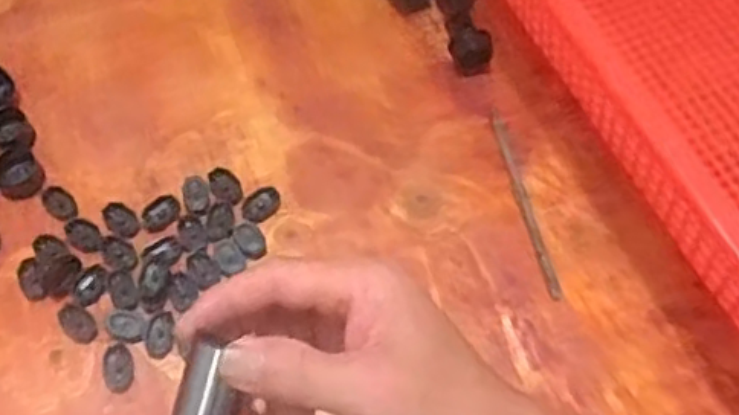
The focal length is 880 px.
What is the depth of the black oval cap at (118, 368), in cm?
43.2
